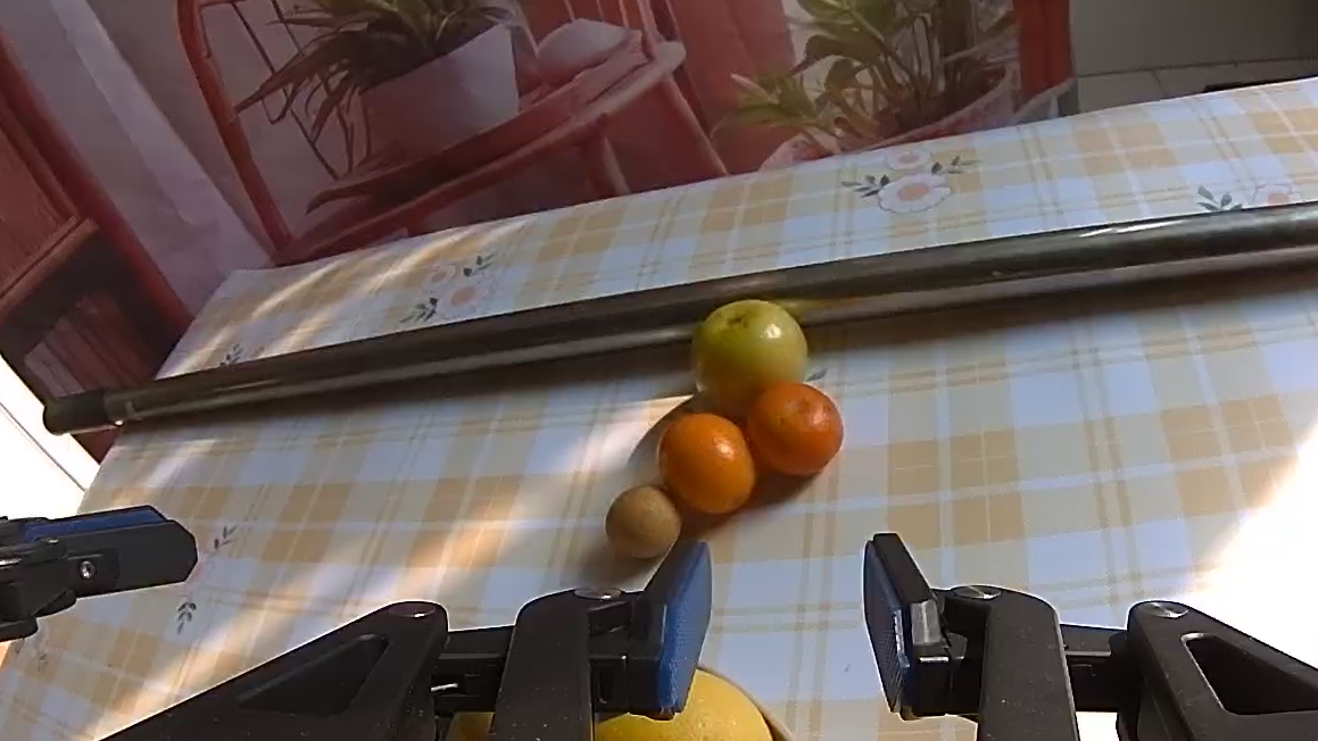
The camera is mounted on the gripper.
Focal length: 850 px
Compute the depth of the long steel tube at <927, 281> in camera coordinates. I need it in inches.
It's about 13.8 inches away.
Please work out how wide the green apple at <751, 347> is. I need it in inches.
1.8 inches, roughly.
Find the distance between the long steel tube at <927, 281> and the green apple at <751, 347>. I need it in inches.
That's roughly 3.2 inches.
From this vantage point, how far off is the green apple at <751, 347>? I need it in inches.
Depth: 13.0 inches.
